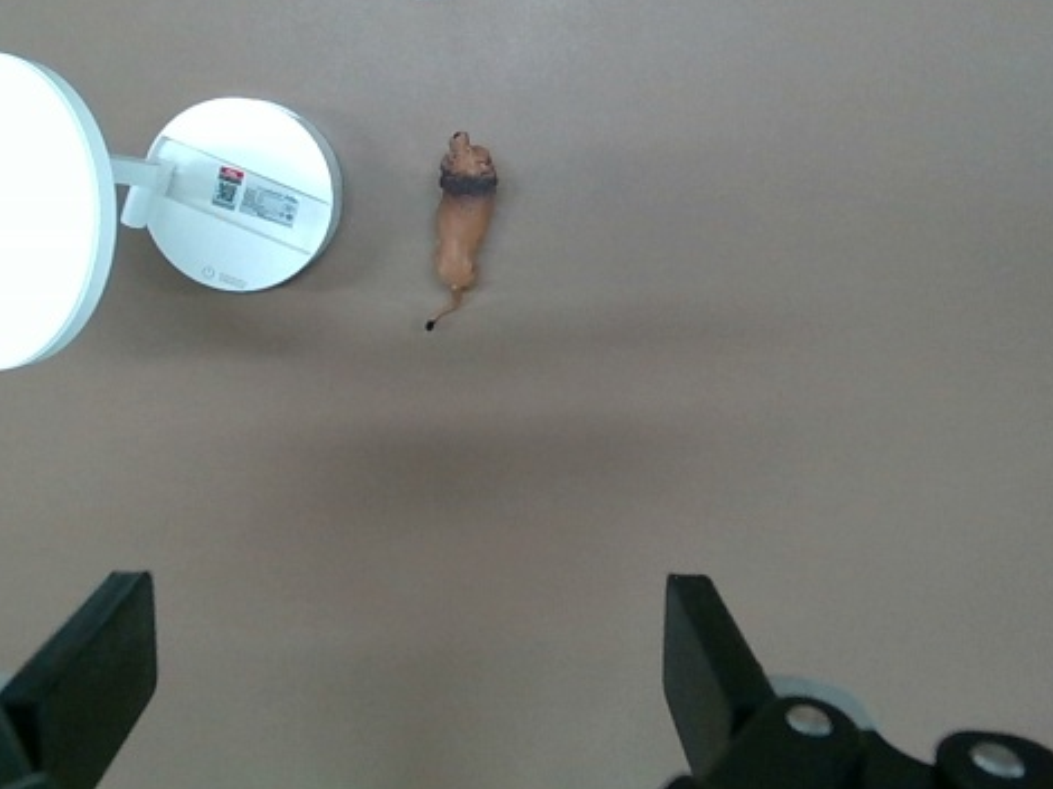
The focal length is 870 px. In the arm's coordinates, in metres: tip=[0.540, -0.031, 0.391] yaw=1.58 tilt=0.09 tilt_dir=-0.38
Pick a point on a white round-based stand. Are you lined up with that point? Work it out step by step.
White round-based stand: at (1, 173)
Where the gripper would land: (470, 267)
Offset right in the image: about -0.163 m
Offset up in the image: about 0.074 m
Image right, in the arm's axes = (cos(yaw), sin(yaw)) = (cos(1.58), sin(1.58)) = (-0.009, 1.000)
Image up, in the arm's axes = (-sin(yaw), cos(yaw)) = (-1.000, -0.009)
Move = offset right * image right + offset up * image up = -0.163 * (-0.009, 1.000) + 0.074 * (-1.000, -0.009) = (-0.073, -0.164) m
New position = tip + move = (0.540, -0.031) + (-0.073, -0.164) = (0.467, -0.195) m
Length of the move = sqrt((-0.073)^2 + (-0.164)^2) = 0.180 m
Lined up (within 0.02 m)? 0.180 >= 0.02, so no
